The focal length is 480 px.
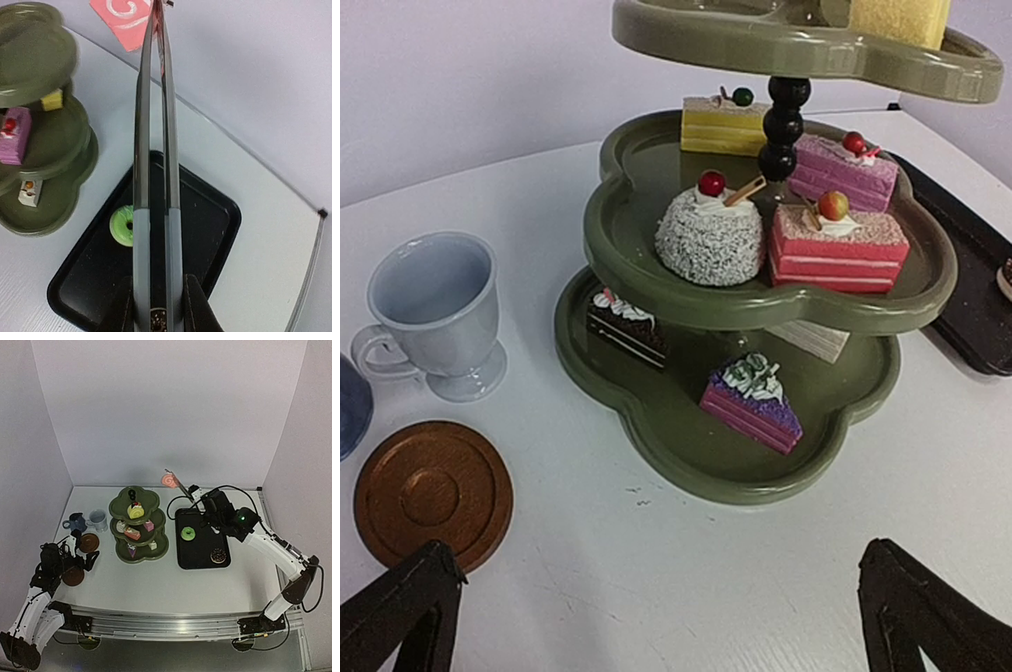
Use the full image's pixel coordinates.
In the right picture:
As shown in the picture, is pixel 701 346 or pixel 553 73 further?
pixel 553 73

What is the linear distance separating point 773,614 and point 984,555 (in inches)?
6.77

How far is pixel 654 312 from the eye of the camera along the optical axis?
21.9 centimetres

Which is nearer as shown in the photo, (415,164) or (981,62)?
(981,62)

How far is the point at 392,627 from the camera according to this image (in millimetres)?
62

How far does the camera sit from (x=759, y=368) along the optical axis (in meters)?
0.318

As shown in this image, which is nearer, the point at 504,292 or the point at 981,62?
the point at 981,62

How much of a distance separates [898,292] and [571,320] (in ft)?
0.783

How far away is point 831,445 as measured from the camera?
0.312 meters

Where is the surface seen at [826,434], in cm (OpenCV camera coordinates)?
(10.6, 7.0, 32.0)

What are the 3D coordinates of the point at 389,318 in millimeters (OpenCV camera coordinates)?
(-179, -10, 261)

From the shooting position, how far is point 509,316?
37.6 cm

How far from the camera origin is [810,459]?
30.7 centimetres

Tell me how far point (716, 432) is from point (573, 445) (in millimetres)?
97

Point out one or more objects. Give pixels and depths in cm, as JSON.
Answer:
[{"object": "olive-green stand", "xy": [690, 476], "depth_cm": 29.2}, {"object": "brown saucer", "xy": [434, 493], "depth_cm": 26.6}]

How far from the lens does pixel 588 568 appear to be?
0.847 ft

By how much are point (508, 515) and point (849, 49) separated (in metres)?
0.297

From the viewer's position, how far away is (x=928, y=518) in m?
0.295
